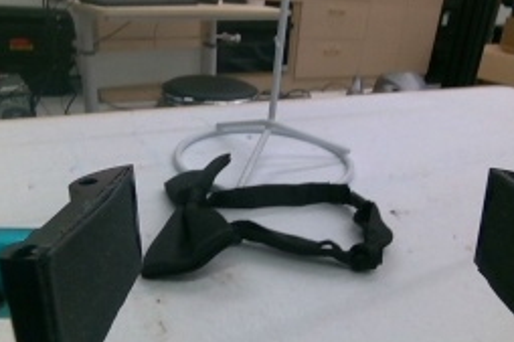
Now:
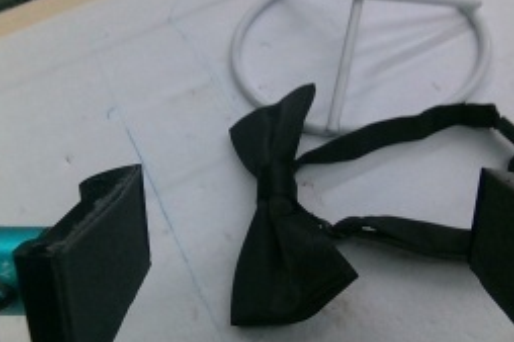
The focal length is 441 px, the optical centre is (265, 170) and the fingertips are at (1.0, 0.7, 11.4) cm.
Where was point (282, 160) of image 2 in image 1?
[200, 186]
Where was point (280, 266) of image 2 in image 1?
[185, 237]
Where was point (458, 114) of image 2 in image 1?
[325, 192]
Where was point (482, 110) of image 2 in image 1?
[341, 189]
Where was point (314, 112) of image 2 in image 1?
[227, 178]
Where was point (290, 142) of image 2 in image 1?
[207, 179]
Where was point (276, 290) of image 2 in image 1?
[179, 249]
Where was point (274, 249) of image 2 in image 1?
[183, 233]
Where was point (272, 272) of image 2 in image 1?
[179, 245]
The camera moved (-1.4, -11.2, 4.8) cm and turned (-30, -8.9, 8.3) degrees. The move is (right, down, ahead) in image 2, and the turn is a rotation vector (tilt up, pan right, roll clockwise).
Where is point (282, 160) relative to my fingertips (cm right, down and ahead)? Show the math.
In image 1: (200, 186)
Lens distortion: small
With the camera's turn undone = (200, 186) rotated by (30, 8.9, -8.3) degrees = (252, -56)
Parallax in y = -56 - 160 = -216 px
Pixels from centre = -56 - 170 = -226 px
Depth = (focal length · move down - pixels from centre · move ahead) / parallax = (441 · (-11.2) - (-226) · 4.8) / (-216) = (-4939.2 - (-1084.8)) / (-216) = -3854.4 / (-216) = 17.8 cm
Right of the camera = (x - centre x) · depth / focal length = (282 - 265) · 17.8 / 441 = 0.7 cm
Down from the camera = (y - centre y) · depth / focal length = (160 - 170) · 17.8 / 441 = -0.4 cm
Offset = (right, down, depth) - fingertips = (0.7, -0.4, 17.8) - (1.0, 0.7, 11.4) = (-0.3, -1.1, 6.4) cm
If I closed now, would that point be between the fingertips? no
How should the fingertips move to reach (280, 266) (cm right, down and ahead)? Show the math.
In image 1: (185, 237)
Lens distortion: small
With the camera's turn undone = (185, 237) rotated by (30, 8.9, -8.3) degrees = (247, 5)
Parallax in y = 5 - 266 = -261 px
Pixels from centre = 5 - 170 = -165 px
Depth = (focal length · move down - pixels from centre · move ahead) / parallax = (441 · (-11.2) - (-165) · 4.8) / (-261) = (-4939.2 - (-792)) / (-261) = -4147.2 / (-261) = 15.9 cm
Right of the camera = (x - centre x) · depth / focal length = (280 - 265) · 15.9 / 441 = 0.5 cm
Down from the camera = (y - centre y) · depth / focal length = (266 - 170) · 15.9 / 441 = 3.5 cm
Offset = (right, down, depth) - fingertips = (0.5, 3.5, 15.9) - (1.0, 0.7, 11.4) = (-0.5, 2.8, 4.5) cm
If I closed now, would that point be between the fingertips? no
